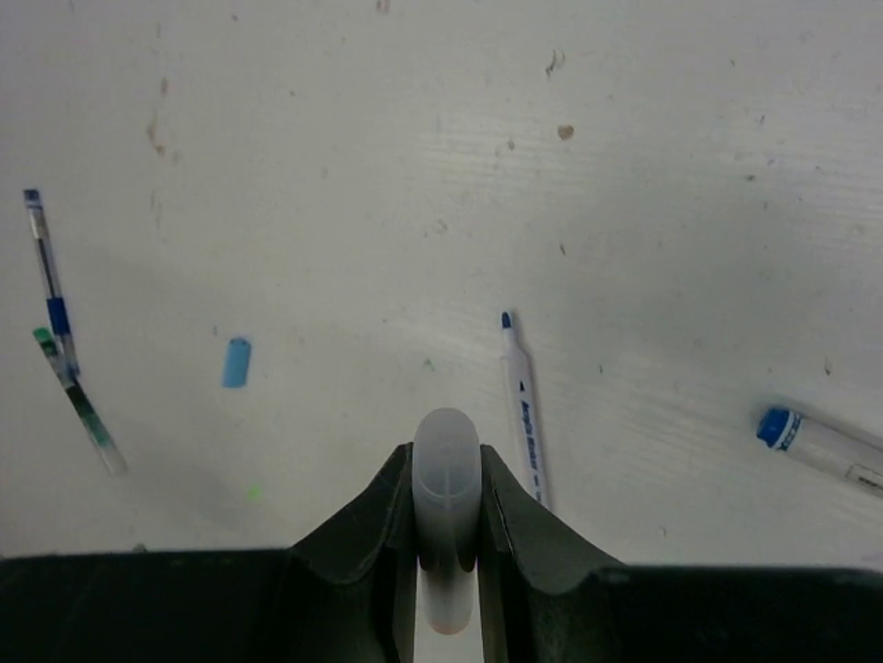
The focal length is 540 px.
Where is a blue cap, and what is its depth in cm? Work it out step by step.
Position in the image: (770, 428)
Endpoints: (763, 439), (784, 409)
Apparent size = sqrt((784 - 763)^2 + (439 - 409)^2) = 37 px
Actual size ≈ 1.3 cm
Distance from the camera = focal length * actual size / apparent size = 540 * 1.3 / 37 = 19.0 cm
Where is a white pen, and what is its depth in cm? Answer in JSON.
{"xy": [516, 365], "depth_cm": 24.7}
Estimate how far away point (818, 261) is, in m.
0.188
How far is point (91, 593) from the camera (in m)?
0.036
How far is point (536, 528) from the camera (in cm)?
8.5
